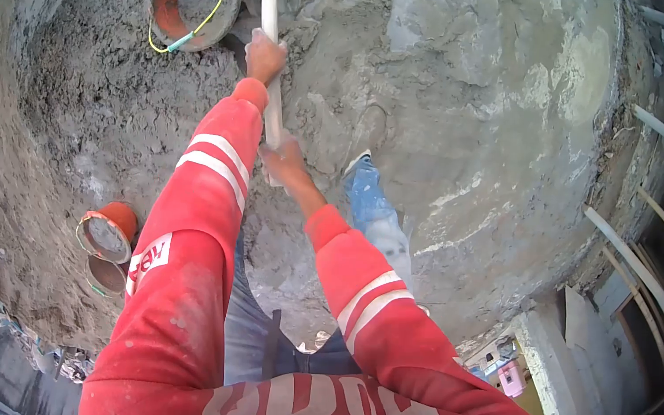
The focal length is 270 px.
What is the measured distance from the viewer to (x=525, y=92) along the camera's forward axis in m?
0.874

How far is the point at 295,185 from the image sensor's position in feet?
1.451

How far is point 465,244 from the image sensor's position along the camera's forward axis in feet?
4.280

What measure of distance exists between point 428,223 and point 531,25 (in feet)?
3.382

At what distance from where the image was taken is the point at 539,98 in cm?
89.4

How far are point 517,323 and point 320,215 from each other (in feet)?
7.559

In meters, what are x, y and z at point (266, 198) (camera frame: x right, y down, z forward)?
(-0.257, -0.034, 1.044)

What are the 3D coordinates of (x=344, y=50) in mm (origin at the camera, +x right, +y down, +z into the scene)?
(51, -511, 781)

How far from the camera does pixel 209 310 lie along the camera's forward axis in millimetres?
213

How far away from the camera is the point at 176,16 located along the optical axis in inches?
23.08

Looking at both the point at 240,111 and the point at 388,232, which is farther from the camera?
the point at 388,232

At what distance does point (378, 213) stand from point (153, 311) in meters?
0.571

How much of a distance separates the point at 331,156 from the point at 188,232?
0.754 m

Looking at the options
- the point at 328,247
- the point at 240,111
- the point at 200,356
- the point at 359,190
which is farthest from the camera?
the point at 359,190

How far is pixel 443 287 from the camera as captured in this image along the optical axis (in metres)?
1.444

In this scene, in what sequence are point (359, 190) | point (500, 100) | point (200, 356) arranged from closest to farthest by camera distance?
1. point (200, 356)
2. point (359, 190)
3. point (500, 100)

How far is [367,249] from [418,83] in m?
0.744

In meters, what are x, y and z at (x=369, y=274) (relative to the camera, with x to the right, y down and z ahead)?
(0.052, 0.090, 0.358)

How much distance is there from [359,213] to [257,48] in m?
0.479

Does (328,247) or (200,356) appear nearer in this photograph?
(200,356)

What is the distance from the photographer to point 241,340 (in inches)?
20.31

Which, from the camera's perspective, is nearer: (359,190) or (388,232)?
(388,232)

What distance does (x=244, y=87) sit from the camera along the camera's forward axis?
37.8 centimetres
